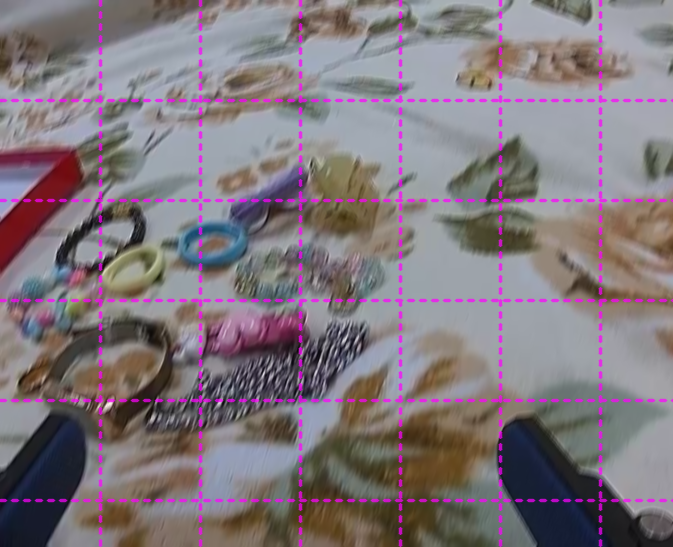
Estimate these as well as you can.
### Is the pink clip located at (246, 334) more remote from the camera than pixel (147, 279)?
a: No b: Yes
a: No

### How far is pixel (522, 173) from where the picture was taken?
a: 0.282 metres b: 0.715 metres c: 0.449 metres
a: 0.282 metres

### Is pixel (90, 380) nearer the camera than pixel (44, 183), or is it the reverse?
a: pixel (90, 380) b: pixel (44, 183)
a: pixel (90, 380)

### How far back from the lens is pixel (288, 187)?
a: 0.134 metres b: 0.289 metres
b: 0.289 metres

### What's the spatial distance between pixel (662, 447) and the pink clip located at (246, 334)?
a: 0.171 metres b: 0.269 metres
a: 0.171 metres

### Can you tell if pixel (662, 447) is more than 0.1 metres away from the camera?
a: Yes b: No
a: Yes

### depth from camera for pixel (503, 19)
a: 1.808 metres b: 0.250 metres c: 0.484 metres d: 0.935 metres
c: 0.484 metres

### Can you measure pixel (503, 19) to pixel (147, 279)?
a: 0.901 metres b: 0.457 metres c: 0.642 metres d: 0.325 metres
b: 0.457 metres

